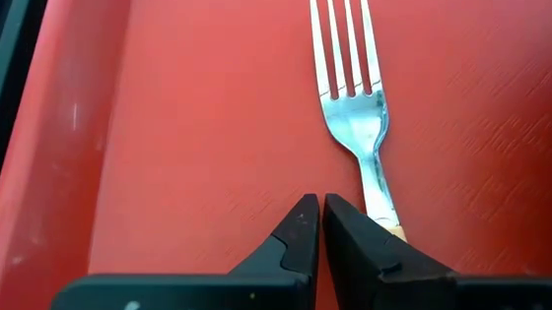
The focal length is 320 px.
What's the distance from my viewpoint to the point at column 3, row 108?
approximately 13 centimeters

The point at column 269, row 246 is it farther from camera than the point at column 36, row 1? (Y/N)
N

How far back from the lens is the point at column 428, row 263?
approximately 6 centimeters

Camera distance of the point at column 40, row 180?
approximately 11 centimeters

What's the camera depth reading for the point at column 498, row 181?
approximately 9 centimeters

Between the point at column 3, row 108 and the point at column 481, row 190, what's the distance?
approximately 18 centimeters

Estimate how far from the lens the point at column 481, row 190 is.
approximately 10 centimeters

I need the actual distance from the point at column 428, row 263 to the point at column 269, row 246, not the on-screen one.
approximately 3 centimeters

